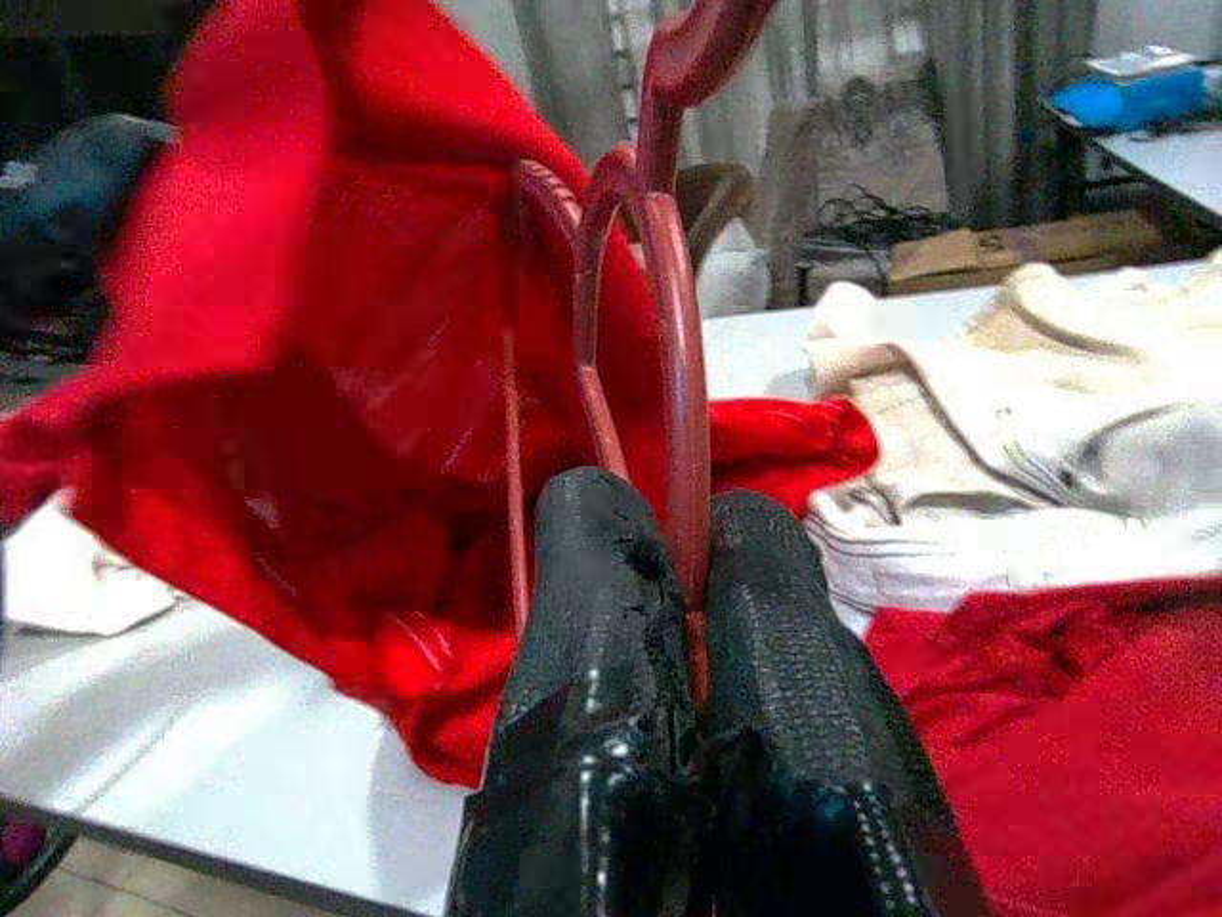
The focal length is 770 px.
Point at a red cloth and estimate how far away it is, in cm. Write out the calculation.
Pixel: (235, 478)
Edge pixels: (233, 616), (501, 76)
Span in pixels = √((501 − 233)² + (616 − 76)²) = 603 px
Real span ≈ 15.9 cm
Distance = focal length × real span ÷ span in pixels = 770 × 15.9 ÷ 603 = 20.3 cm
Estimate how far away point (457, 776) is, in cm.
27.4
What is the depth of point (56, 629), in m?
0.511
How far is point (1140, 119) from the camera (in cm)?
111.1
